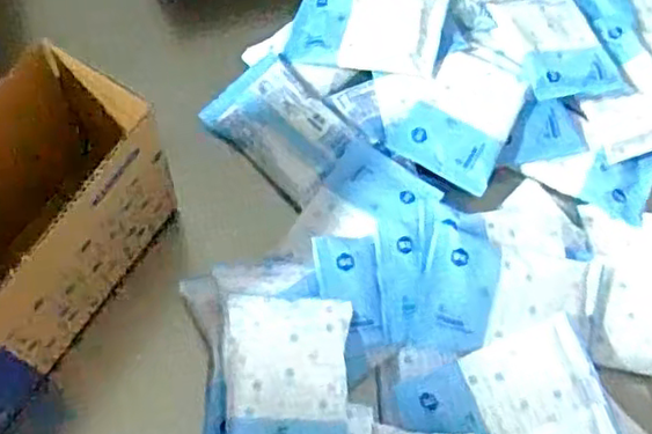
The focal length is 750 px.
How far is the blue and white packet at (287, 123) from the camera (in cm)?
64.5
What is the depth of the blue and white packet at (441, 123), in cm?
63.7
